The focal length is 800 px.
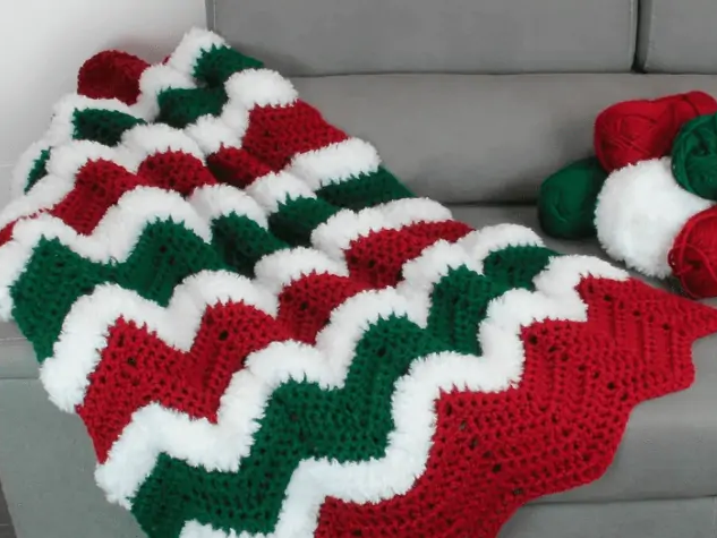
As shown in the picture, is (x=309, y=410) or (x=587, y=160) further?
(x=587, y=160)

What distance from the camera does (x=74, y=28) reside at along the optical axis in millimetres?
1572

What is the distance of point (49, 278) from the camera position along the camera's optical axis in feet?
3.26

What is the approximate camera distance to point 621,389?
970 millimetres

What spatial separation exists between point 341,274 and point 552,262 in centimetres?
29

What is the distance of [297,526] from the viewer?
947mm

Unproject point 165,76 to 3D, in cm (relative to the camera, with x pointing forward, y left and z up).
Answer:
(137, 33, 33)

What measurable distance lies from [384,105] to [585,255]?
42 centimetres

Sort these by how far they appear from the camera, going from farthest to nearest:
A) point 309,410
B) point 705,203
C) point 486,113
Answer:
point 486,113
point 705,203
point 309,410

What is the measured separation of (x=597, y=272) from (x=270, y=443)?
51 cm

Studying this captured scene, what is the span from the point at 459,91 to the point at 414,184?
18 cm

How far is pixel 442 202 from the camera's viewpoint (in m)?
1.40

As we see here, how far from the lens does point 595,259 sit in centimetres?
113

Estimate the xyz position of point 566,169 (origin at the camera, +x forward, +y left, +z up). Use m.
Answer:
(1.30, -0.34, 0.16)

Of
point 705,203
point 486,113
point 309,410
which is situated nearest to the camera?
point 309,410

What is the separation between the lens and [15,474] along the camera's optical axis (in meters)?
1.06

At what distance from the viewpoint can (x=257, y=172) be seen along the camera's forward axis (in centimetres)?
126

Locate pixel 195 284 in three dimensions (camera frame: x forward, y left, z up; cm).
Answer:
(104, 21, -2)

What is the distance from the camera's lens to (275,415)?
930 mm

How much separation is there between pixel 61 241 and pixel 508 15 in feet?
2.80

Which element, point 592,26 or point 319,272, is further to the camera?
point 592,26

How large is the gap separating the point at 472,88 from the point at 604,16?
10.9 inches

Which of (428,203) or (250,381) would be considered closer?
(250,381)
